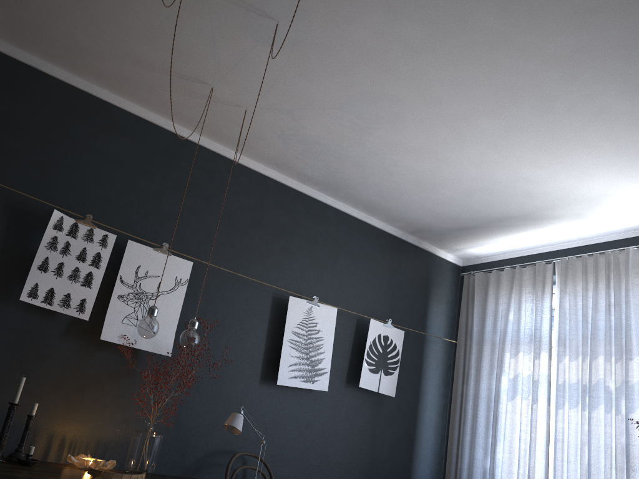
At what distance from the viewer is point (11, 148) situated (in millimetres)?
3287

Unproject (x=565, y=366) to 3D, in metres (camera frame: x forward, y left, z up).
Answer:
(4.19, -1.86, -0.89)

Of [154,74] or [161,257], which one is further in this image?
[161,257]

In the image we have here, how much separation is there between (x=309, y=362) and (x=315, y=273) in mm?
721

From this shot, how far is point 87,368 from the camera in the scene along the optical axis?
10.9 feet

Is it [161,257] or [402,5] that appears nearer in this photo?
[402,5]

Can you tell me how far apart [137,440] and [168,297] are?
0.90 m

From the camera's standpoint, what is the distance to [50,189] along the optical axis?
3381 millimetres

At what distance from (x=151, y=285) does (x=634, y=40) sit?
2964 millimetres

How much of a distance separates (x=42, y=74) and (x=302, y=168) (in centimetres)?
185

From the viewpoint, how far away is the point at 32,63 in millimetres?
3418

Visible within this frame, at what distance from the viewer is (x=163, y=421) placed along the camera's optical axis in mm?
3559

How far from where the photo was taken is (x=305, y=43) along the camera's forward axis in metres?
2.89

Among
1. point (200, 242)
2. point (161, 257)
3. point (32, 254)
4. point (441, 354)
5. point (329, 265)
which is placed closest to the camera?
point (32, 254)

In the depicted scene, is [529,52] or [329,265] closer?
[529,52]

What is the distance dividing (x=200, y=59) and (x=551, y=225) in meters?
3.00

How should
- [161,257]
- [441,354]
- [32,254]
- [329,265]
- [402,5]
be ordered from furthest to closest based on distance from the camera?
[441,354] → [329,265] → [161,257] → [32,254] → [402,5]

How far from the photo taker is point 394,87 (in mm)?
3105

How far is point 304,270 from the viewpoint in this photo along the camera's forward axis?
14.5ft

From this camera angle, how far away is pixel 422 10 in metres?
2.54

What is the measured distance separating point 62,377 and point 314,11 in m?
2.48

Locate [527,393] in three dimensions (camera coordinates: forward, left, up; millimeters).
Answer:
(4388, -1650, -1155)

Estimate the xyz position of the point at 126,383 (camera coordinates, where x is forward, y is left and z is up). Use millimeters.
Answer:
(3462, 1204, -848)
